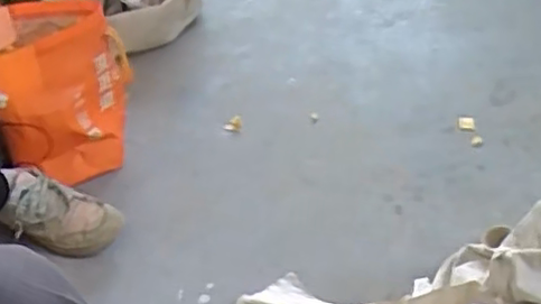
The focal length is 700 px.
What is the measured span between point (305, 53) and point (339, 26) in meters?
0.154

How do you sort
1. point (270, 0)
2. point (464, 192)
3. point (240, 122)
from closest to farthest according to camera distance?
point (464, 192)
point (240, 122)
point (270, 0)

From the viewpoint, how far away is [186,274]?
3.340 feet

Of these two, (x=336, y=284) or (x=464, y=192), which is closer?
(x=336, y=284)

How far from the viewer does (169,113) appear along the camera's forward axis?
1.312 metres

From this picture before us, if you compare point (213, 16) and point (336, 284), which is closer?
point (336, 284)

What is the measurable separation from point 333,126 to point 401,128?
0.406 feet

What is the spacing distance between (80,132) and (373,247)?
508 mm

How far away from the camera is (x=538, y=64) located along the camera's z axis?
4.846 ft

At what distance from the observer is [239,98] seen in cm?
132.7

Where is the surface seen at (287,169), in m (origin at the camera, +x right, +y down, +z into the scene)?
(0.028, 0.030, 1.190)

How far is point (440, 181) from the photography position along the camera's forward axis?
1154 millimetres

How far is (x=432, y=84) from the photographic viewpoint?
133.5cm

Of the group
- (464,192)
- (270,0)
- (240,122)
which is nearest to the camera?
(464,192)

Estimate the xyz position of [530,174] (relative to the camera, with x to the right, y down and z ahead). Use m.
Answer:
(0.435, 0.038, 1.168)

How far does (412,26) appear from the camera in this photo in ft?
4.994

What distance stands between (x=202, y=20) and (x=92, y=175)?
1.731 ft

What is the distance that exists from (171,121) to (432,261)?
544 millimetres

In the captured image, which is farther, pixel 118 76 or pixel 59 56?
pixel 118 76

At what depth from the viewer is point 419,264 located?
1.031 meters

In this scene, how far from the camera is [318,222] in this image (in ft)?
3.669

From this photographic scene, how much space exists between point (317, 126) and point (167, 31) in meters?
0.379

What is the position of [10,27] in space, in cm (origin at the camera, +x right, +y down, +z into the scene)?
(-42.0, -20.1, 115.2)
